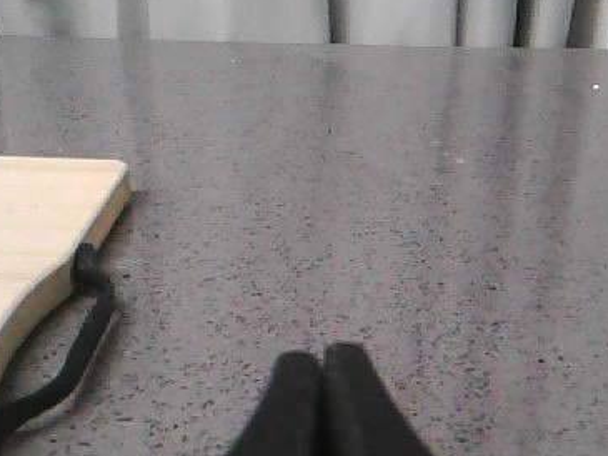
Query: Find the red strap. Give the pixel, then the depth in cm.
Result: Not in view.
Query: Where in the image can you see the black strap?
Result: 87,345
